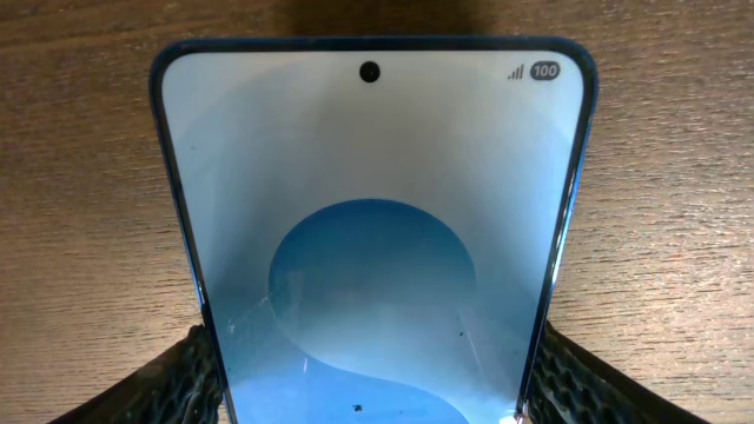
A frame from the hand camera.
The TCP reaches the phone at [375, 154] after a tool-frame translation of 0.0 inches to the right, 2.0 inches up and 0.2 inches back.
